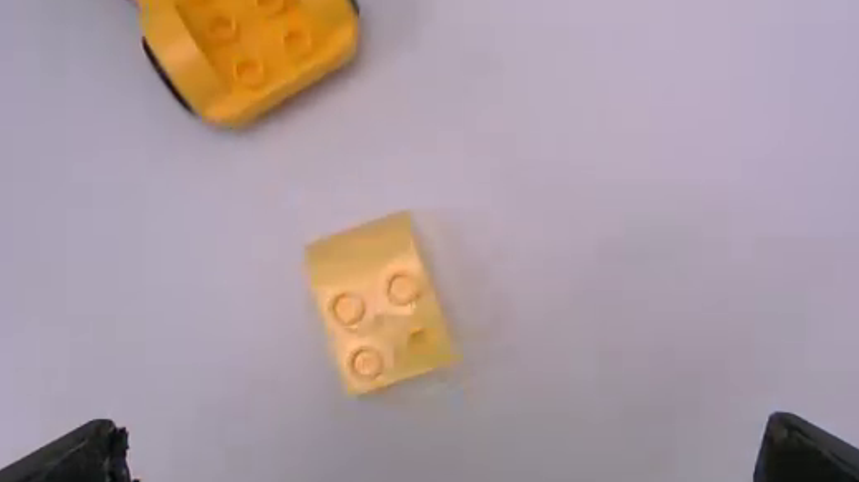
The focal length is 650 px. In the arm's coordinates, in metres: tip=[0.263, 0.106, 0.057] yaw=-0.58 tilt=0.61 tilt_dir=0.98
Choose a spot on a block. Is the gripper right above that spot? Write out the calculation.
Block: at (383, 303)
Where the gripper would land: (442, 386)
Error right in the image ~ -0.015 m
Error up in the image ~ 0.024 m
Image right, in the arm's axes = (cos(yaw), sin(yaw)) = (cos(-0.58), sin(-0.58)) = (0.836, -0.548)
Image up, in the arm's axes = (-sin(yaw), cos(yaw)) = (0.548, 0.836)
Move = error right * image right + error up * image up = -0.015 * (0.836, -0.548) + 0.024 * (0.548, 0.836) = (0.001, 0.028) m
New position = tip + move = (0.263, 0.106) + (0.001, 0.028) = (0.264, 0.134) m
Distance to move = sqrt(0.001**2 + 0.028**2) = 0.028 m
Lined up (within 0.02 m)? 0.028 >= 0.02, so no
